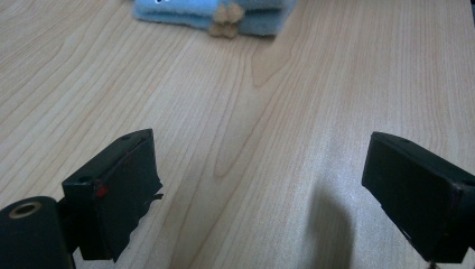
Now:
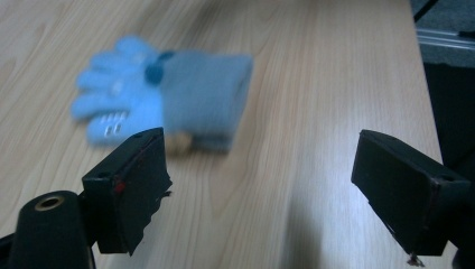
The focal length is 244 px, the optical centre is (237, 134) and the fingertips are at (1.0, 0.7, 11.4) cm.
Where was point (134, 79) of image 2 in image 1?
out of view
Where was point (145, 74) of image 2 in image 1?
out of view
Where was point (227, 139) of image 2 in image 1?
[281, 12]
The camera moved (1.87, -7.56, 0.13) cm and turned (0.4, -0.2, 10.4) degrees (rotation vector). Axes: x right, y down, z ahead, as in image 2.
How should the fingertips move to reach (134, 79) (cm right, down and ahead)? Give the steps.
In image 1: out of view, so can't triangulate
Depth ~ 17.8 cm
Right of the camera = (x - centre x) * depth / focal length = (134 - 237) * 17.8 / 244 = -7.5 cm
Down from the camera = (y - centre y) * depth / focal length = (79 - 134) * 17.8 / 244 = -4.0 cm
From the fingertips = (right, down, depth) - fingertips = (-7.5, -4.0, 17.8) - (1.0, 0.7, 11.4) = (-8.5, -4.7, 6.4) cm
Is that point where the fingertips would close? no
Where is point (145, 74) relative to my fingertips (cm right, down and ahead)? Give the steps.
In image 1: out of view, so can't triangulate
Depth ~ 17.2 cm
Right of the camera = (x - centre x) * depth / focal length = (145 - 237) * 17.2 / 244 = -6.5 cm
Down from the camera = (y - centre y) * depth / focal length = (74 - 134) * 17.2 / 244 = -4.2 cm
From the fingertips = (right, down, depth) - fingertips = (-6.5, -4.2, 17.2) - (1.0, 0.7, 11.4) = (-7.5, -4.9, 5.8) cm
Is that point where the fingertips would close? no
